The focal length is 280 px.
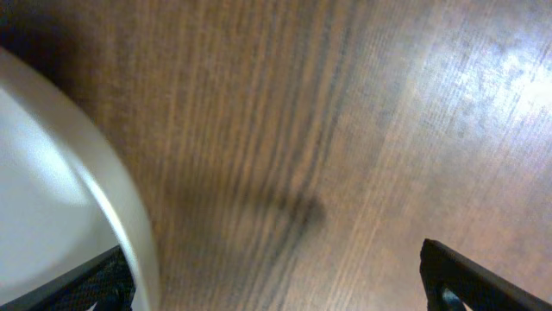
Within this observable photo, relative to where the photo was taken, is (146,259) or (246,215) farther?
(246,215)

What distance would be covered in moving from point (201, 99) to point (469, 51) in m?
0.110

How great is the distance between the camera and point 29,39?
10.5 centimetres

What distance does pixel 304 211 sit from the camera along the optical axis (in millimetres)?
129

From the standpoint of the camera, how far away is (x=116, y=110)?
0.113 meters

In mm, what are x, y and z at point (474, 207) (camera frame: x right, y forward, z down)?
(95, 131, 25)

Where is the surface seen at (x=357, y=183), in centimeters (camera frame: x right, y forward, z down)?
(3.8, 12.6, 1.3)

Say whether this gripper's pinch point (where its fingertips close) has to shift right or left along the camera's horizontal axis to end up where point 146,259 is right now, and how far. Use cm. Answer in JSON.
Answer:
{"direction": "left", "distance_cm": 4.2}

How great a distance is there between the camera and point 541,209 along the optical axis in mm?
132

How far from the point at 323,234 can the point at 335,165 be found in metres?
0.034

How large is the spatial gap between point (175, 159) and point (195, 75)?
36 mm

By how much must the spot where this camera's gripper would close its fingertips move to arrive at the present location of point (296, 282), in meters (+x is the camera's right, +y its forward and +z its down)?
(0.012, 0.045, 0.029)

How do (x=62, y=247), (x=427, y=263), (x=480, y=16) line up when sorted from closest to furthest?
1. (x=427, y=263)
2. (x=480, y=16)
3. (x=62, y=247)

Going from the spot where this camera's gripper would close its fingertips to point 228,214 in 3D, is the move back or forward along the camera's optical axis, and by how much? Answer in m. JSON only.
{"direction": "forward", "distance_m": 0.033}

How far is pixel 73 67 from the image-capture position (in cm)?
10.8

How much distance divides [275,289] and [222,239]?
0.038 meters

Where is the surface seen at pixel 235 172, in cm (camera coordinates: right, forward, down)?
(-1.7, 12.2, 0.8)

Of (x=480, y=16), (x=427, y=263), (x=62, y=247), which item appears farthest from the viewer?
(x=62, y=247)

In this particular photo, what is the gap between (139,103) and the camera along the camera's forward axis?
113 mm

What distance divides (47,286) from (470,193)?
0.159 metres

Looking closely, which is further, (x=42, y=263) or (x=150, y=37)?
(x=42, y=263)

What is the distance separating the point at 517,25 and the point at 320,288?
0.465 feet

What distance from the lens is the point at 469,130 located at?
0.394 ft

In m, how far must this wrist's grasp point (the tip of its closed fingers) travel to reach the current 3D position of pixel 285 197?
0.036

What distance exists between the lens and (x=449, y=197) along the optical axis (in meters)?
0.129

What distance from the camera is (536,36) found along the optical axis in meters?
0.110

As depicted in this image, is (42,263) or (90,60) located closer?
(90,60)
